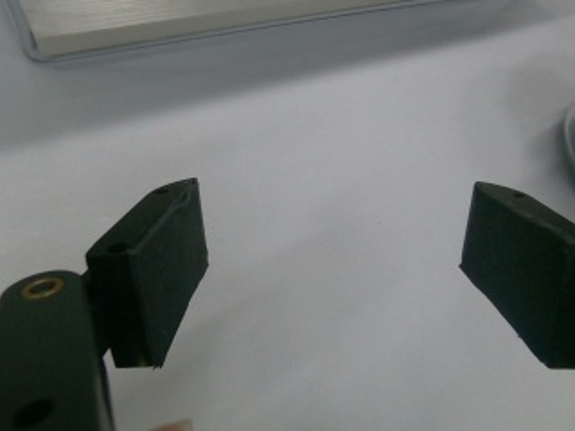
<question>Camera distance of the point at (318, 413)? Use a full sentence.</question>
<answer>The estimated depth of the point at (318, 413) from the camera is 13.7 centimetres.</answer>
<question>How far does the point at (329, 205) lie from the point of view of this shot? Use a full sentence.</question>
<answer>The camera is separated from the point at (329, 205) by 18.2 centimetres.</answer>
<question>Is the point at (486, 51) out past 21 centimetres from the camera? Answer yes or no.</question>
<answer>yes</answer>
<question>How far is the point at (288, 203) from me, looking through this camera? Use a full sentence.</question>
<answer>The point at (288, 203) sits 17.8 centimetres from the camera.</answer>
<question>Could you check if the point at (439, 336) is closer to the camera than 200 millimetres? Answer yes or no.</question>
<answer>yes</answer>
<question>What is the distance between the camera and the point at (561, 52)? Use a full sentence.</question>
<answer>The point at (561, 52) appears at a camera distance of 30.2 centimetres.</answer>
